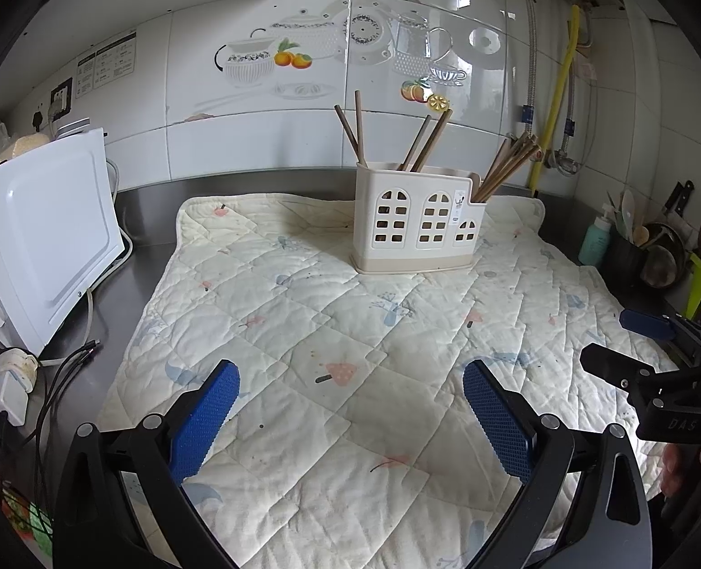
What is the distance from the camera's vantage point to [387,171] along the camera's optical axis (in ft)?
1.000

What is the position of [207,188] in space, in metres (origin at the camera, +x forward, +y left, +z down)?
(0.431, 0.256, -0.172)

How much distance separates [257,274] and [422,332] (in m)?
0.225

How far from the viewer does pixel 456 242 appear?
0.384 metres

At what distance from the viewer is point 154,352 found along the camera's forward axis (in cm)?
22.7

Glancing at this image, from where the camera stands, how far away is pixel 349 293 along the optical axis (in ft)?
1.106

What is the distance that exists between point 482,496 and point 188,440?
0.625 feet

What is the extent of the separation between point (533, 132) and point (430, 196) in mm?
419

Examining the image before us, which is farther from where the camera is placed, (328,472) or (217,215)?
(217,215)

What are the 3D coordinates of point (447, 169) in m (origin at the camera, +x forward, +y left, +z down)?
(0.382, -0.148, -0.176)

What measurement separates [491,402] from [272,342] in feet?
0.713

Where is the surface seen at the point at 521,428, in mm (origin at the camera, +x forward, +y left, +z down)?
(63, -51, 43)

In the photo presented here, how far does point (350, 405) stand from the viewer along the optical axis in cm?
20.8

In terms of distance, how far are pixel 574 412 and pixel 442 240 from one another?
11.09 inches

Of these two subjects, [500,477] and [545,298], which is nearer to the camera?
[500,477]

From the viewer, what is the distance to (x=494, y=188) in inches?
13.43

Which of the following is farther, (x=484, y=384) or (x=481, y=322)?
(x=481, y=322)

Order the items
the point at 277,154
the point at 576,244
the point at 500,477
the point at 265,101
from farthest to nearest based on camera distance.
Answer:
1. the point at 576,244
2. the point at 277,154
3. the point at 265,101
4. the point at 500,477

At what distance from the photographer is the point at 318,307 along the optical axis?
31.1cm

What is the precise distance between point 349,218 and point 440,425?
14.79 inches

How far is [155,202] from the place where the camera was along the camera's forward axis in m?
0.425

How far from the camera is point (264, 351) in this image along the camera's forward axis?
0.250m

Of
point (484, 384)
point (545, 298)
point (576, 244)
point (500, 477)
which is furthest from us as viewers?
point (576, 244)
